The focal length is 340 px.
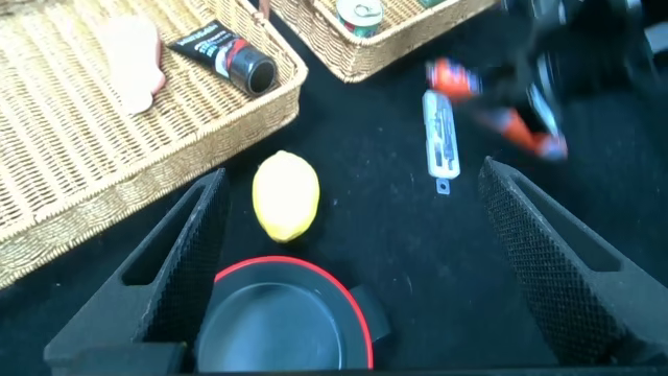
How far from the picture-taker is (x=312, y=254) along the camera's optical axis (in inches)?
13.30

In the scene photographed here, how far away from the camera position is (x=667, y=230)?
434mm

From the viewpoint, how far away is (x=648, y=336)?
62mm

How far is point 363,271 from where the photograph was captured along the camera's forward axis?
0.340m

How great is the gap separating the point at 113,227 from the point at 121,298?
29.3 cm

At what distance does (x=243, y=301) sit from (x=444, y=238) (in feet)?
0.724

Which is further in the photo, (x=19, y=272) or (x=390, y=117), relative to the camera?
(x=390, y=117)

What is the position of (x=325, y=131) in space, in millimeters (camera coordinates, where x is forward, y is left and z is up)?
(406, 3, 66)

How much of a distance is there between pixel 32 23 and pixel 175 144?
27.1 centimetres

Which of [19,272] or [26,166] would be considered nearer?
[19,272]

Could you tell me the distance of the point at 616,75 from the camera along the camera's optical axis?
236 mm

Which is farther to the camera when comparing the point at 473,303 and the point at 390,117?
the point at 390,117

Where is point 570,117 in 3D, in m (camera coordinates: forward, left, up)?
(0.494, -0.359, 0.102)

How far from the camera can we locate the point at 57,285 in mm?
286

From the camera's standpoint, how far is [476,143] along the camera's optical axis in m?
0.441

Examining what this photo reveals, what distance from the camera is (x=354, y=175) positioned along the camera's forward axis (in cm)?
38.7

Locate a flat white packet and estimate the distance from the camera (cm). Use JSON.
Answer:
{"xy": [442, 136], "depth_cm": 42.7}

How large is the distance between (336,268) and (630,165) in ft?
1.500
